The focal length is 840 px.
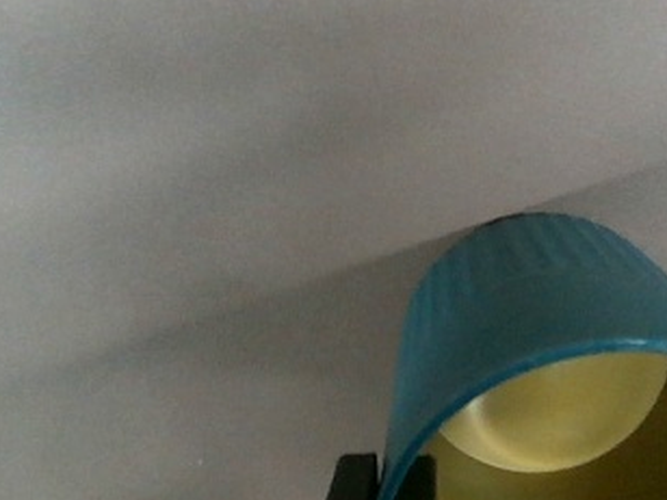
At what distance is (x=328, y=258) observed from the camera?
0.224 metres

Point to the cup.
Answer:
(611, 362)

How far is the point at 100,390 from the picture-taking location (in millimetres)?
250

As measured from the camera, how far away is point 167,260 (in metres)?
0.230

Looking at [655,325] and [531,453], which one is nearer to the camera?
[655,325]

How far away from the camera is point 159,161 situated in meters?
0.219

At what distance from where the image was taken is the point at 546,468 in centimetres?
21.8

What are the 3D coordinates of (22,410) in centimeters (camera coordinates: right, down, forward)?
(-8.8, 4.5, 25.6)

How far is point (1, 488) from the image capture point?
0.268 m

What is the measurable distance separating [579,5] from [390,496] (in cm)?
11.9

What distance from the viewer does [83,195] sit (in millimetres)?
226

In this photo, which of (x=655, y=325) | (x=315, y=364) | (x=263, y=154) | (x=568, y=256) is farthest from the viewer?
(x=315, y=364)

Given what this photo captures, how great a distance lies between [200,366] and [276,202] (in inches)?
2.16

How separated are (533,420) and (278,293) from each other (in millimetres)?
75

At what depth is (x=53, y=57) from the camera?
21.2 centimetres

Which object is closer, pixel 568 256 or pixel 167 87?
pixel 568 256

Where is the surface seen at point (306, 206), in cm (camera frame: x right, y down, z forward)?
(-0.6, -1.1, 21.8)
